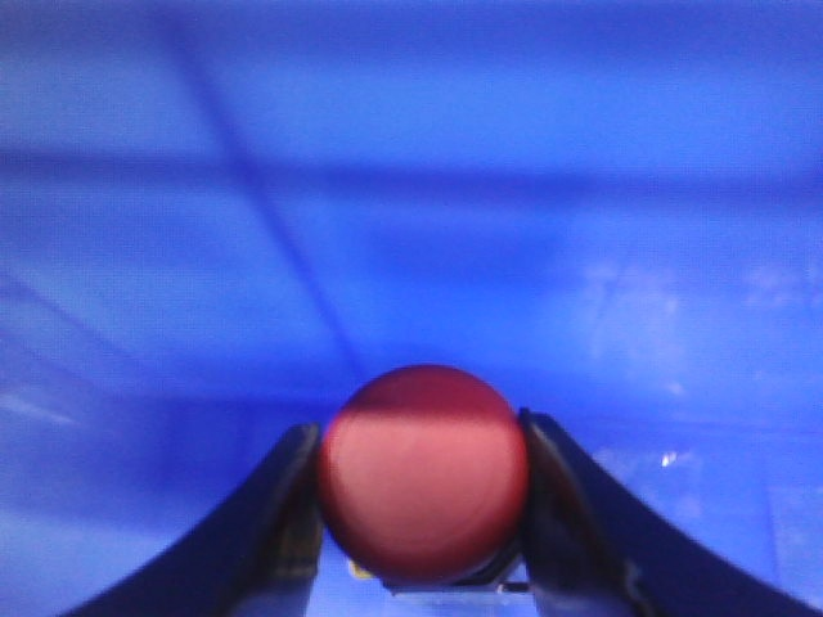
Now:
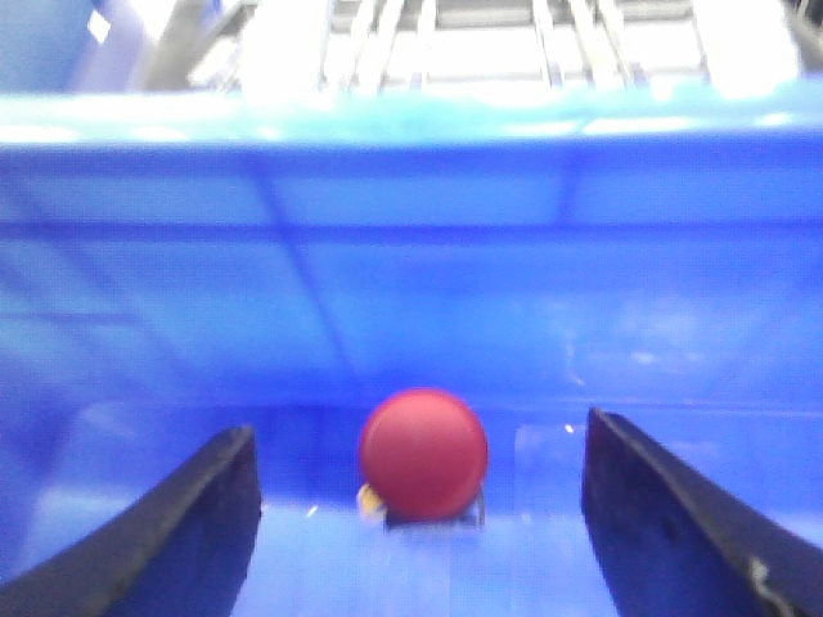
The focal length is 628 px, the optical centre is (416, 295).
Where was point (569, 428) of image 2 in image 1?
[664, 458]
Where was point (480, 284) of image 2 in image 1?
[602, 259]
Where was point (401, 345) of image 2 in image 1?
[434, 341]
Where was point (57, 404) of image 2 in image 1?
out of view
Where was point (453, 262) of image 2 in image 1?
[561, 218]
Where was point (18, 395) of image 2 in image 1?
out of view
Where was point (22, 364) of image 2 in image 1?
out of view
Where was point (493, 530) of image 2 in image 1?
hidden
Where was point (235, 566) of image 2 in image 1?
on the gripper
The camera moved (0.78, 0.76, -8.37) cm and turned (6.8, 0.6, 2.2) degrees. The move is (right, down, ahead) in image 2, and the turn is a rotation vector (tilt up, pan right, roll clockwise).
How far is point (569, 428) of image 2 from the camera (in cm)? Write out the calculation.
Match in image 1: (664, 458)
Lens distortion: small
With the camera's turn undone = (664, 458) rotated by (-6.8, -0.6, -2.2) degrees = (673, 530)
Disparity in x = 673 - 569 = 104 px
Pixels from centre = 673 - 416 = 257 px
Depth = (focal length * move right - pixels from centre * move ahead) / disparity = (628 * 0.78 - 257 * (-8.37)) / 104 = (489.84 - (-2151.09)) / 104 = 2640.93 / 104 = 25.4 cm
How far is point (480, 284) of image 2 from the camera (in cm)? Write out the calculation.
Match in image 1: (602, 259)
Lens distortion: small
With the camera's turn undone = (602, 259) rotated by (-6.8, -0.6, -2.2) degrees = (595, 327)
Disparity in x = 595 - 480 = 115 px
Pixels from centre = 595 - 416 = 179 px
Depth = (focal length * move right - pixels from centre * move ahead) / disparity = (628 * 0.78 - 179 * (-8.37)) / 115 = (489.84 - (-1498.23)) / 115 = 1988.07 / 115 = 17.3 cm
